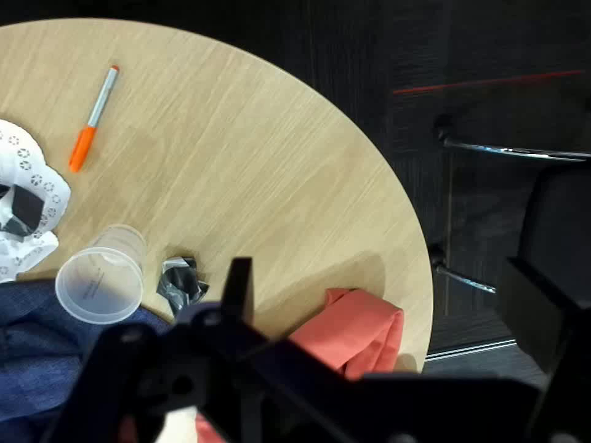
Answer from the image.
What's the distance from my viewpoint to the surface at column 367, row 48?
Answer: 137.0 centimeters
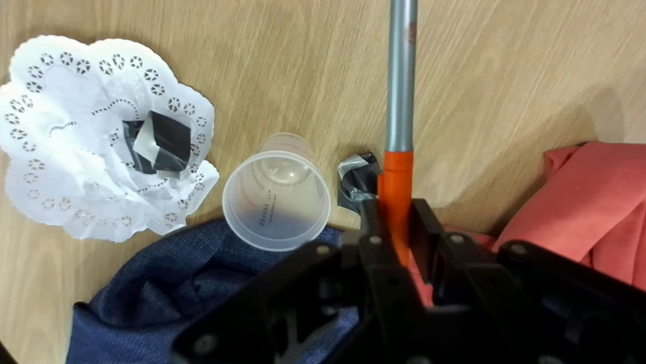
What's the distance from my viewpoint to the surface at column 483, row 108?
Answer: 41.1 centimeters
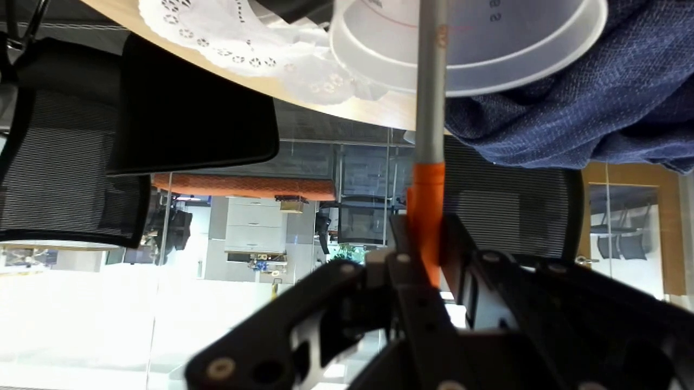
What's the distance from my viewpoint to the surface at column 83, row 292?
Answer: 480.2 centimeters
